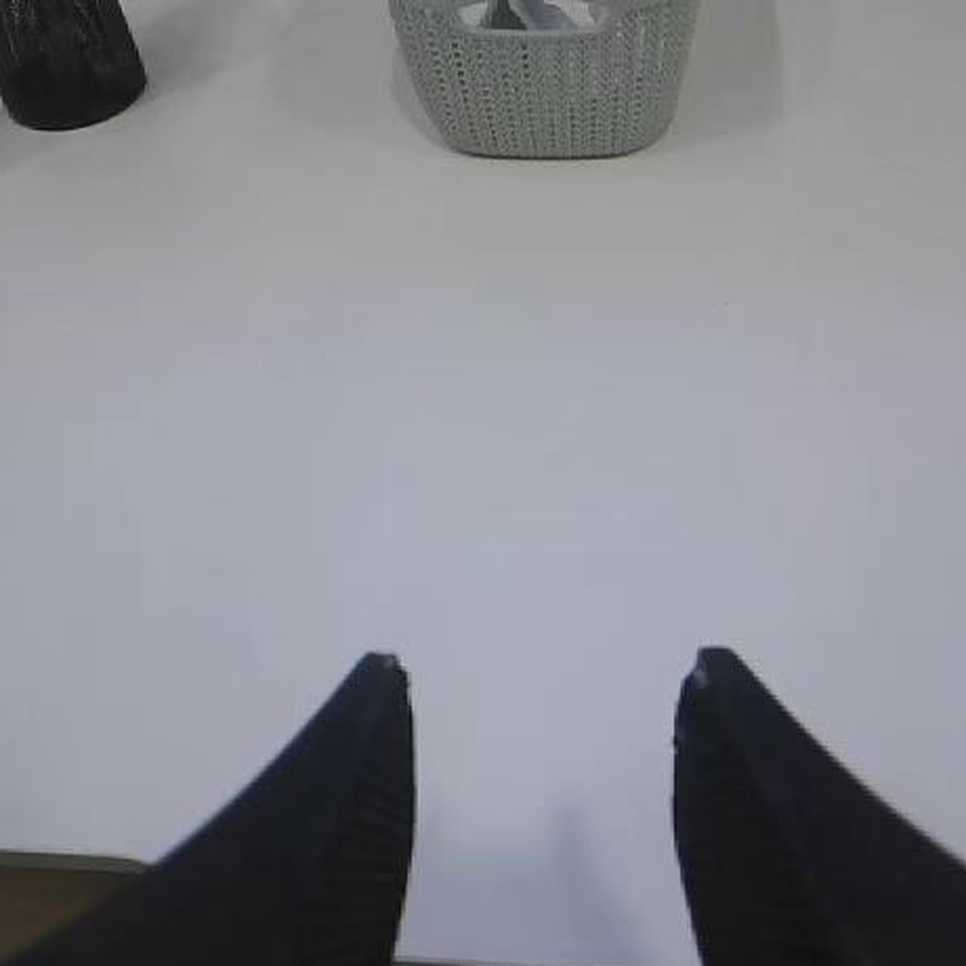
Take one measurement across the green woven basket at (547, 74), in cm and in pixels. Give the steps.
Real size: about 13.6 cm
Edges: (410, 79), (683, 79)
Apparent size = 683 - 410 = 273 px
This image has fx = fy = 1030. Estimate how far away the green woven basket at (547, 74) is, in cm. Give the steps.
Depth = focal length * real size / apparent size = 1030 * 13.6 / 273 = 51.3 cm
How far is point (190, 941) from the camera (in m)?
0.066
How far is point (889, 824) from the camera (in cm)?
8.2
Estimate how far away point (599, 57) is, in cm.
47.7
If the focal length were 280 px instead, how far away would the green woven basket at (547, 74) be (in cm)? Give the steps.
Depth = focal length * real size / apparent size = 280 * 13.6 / 273 = 13.9 cm
